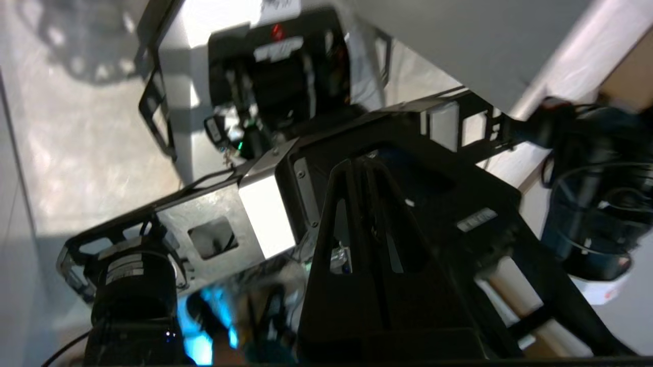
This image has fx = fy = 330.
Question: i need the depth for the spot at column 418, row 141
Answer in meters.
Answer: 0.43 m

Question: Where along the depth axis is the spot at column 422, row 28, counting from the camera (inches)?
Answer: 10 in

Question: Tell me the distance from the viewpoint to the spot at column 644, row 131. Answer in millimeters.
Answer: 404 mm

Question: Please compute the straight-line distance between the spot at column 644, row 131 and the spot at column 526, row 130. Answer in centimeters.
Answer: 15 cm

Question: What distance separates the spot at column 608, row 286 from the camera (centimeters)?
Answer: 51 cm

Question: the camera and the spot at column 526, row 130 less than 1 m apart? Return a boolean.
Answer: True

